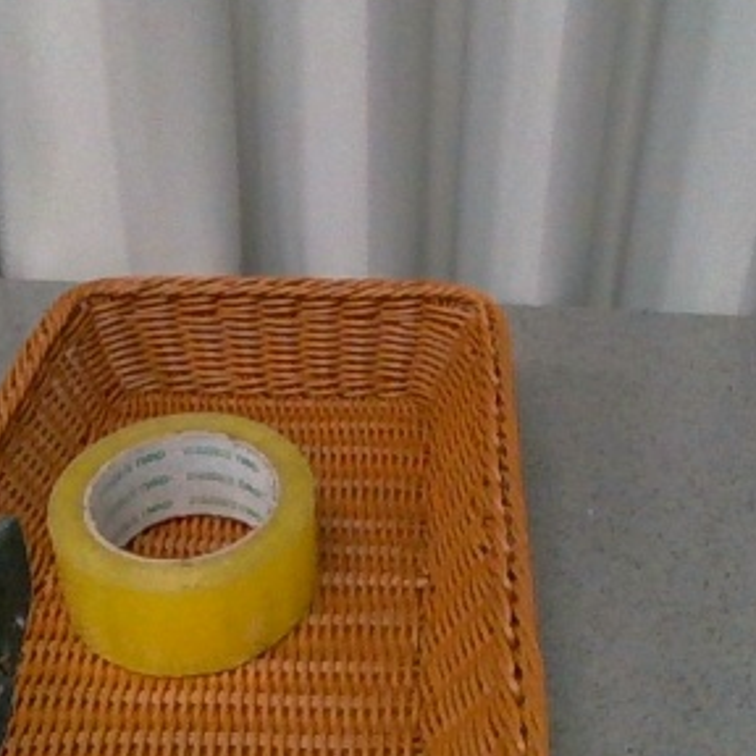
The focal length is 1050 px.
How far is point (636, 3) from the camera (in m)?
0.638
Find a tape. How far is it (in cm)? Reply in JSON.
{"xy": [169, 618], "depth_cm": 40.1}
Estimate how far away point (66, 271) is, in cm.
74.1
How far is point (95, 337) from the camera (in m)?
0.586
